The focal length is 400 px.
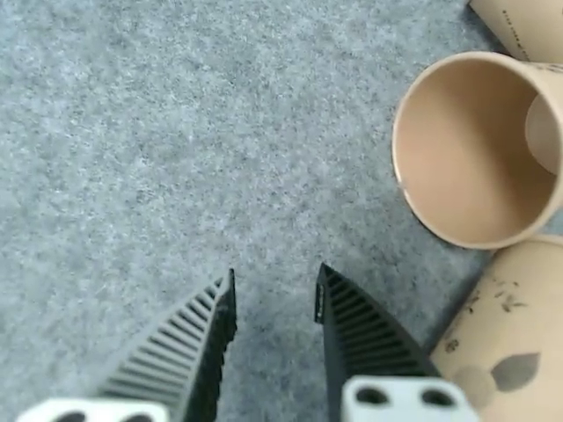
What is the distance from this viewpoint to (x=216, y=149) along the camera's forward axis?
0.195 meters

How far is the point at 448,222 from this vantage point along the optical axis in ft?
0.602

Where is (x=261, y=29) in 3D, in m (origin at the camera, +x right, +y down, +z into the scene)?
(-0.005, -0.093, 0.212)

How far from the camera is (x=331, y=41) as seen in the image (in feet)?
0.685

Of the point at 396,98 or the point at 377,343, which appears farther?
the point at 396,98

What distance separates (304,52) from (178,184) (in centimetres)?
9.4

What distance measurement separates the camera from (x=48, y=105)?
205 millimetres

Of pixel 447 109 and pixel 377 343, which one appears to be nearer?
pixel 377 343

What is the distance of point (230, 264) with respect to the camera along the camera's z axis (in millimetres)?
184

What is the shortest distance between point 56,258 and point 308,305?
0.384 ft

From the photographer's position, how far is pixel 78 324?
17.6cm

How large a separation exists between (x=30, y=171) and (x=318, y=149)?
5.55 inches

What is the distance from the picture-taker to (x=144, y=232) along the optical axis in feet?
0.609

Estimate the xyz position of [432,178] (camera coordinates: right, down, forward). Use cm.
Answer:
(7.7, -1.3, 19.2)

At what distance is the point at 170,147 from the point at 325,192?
0.259 feet

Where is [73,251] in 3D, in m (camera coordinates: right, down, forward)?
(-0.091, 0.021, 0.185)

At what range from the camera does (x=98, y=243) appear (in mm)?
185

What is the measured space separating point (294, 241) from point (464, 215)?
0.078 m

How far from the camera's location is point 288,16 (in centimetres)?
21.4

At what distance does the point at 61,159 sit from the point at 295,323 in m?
0.137

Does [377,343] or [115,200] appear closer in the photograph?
[377,343]
